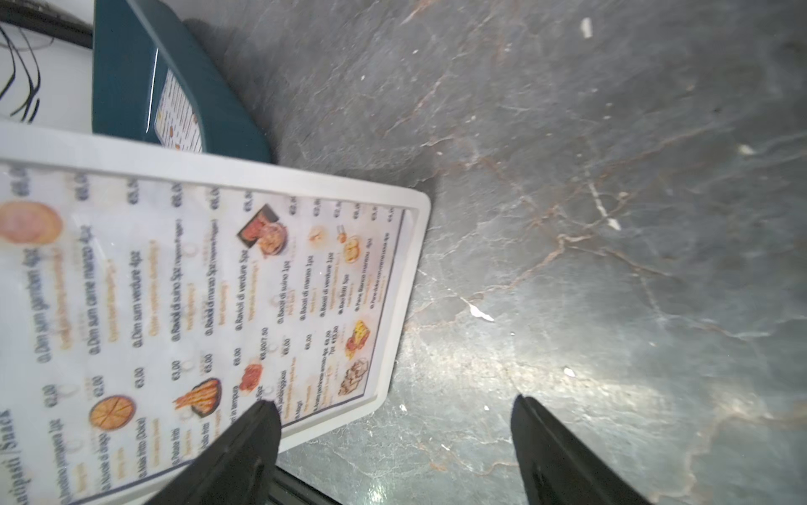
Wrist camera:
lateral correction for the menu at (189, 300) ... left: 90 mm
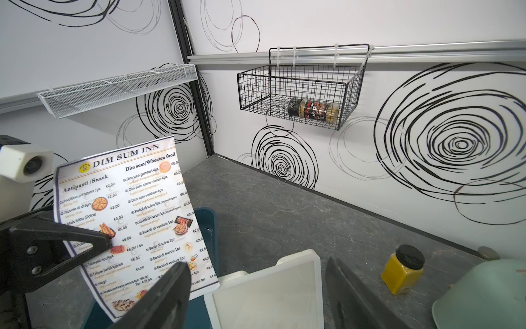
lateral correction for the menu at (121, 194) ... left: 160 mm
